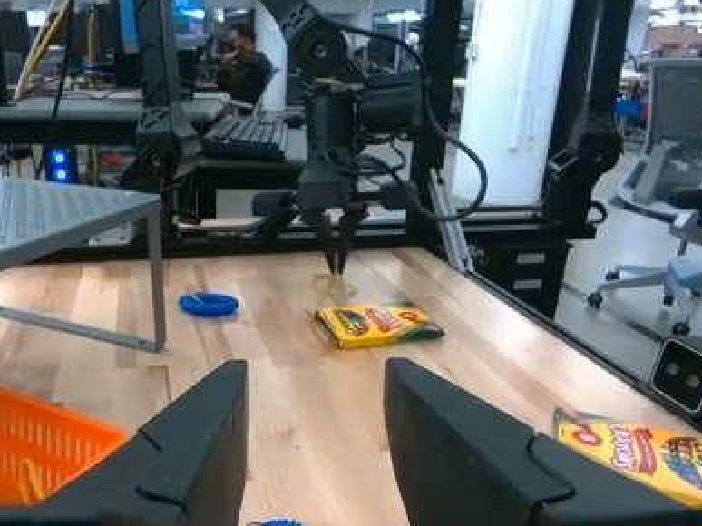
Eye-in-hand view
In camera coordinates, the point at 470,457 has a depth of seven centimetres.
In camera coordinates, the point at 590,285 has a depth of three hundred twenty-seven centimetres.
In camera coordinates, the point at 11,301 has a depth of fifty-six centimetres.
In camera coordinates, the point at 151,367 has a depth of forty-six centimetres.
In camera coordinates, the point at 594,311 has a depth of two hundred ninety-eight centimetres.
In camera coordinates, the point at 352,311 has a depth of fifty-seven centimetres.
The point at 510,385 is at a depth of forty-nine centimetres.
